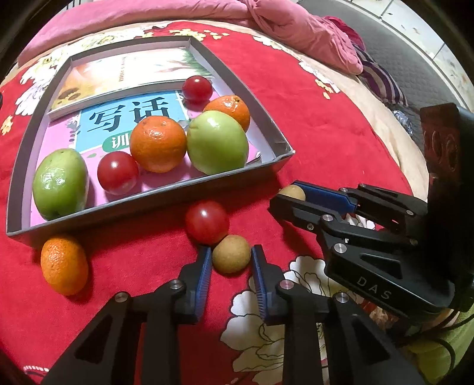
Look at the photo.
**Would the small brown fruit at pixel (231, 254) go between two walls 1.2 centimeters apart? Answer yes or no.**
no

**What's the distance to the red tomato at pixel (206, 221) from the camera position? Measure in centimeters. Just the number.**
11

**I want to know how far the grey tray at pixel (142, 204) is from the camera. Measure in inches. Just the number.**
4

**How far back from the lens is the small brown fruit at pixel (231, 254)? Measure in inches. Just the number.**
4

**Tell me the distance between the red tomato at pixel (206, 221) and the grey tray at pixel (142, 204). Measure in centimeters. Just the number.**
4

